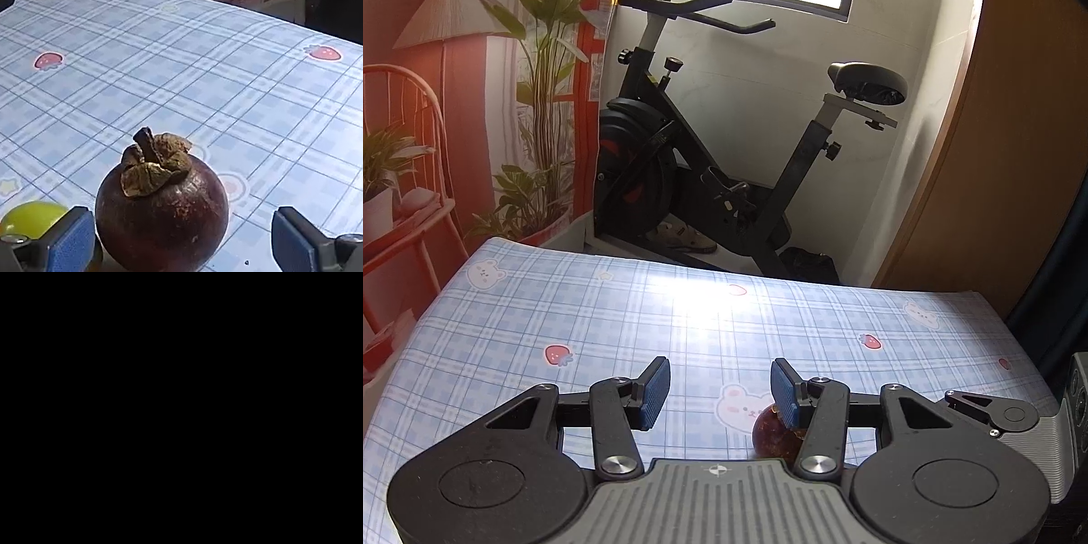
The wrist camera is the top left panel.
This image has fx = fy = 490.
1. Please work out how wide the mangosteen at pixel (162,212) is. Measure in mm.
58 mm.
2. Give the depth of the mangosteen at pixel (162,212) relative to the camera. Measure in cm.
19.5 cm.
